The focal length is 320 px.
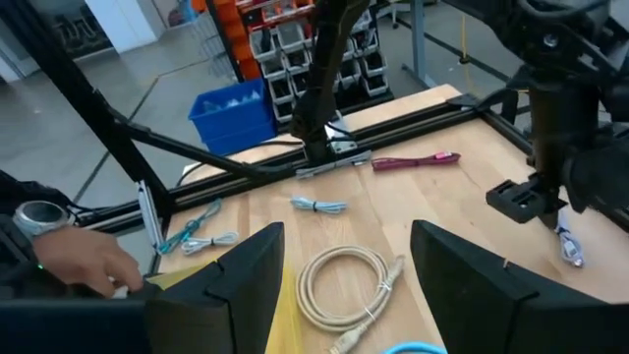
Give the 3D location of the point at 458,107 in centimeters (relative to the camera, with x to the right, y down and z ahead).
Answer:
(32.5, -16.1, 72.0)

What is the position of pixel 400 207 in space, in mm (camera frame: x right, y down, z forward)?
(150, 52, 561)

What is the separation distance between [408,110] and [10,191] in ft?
2.87

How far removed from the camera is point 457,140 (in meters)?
0.66

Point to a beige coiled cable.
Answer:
(346, 282)

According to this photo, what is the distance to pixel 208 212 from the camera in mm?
676

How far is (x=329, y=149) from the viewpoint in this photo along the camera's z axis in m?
0.69

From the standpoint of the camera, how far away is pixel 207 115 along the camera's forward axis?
2.21m

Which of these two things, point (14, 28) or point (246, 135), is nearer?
point (14, 28)

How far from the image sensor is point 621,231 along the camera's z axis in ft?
1.40

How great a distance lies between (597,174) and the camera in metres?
0.32

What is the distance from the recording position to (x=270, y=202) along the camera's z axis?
665mm

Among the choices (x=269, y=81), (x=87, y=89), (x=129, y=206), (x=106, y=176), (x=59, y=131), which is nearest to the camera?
(x=87, y=89)

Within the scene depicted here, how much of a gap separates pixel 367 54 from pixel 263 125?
0.89 m

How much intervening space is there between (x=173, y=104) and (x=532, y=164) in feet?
12.04

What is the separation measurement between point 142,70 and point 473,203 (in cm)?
538.2

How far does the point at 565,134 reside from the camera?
32.0cm

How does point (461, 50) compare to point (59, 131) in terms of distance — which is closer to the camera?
point (461, 50)
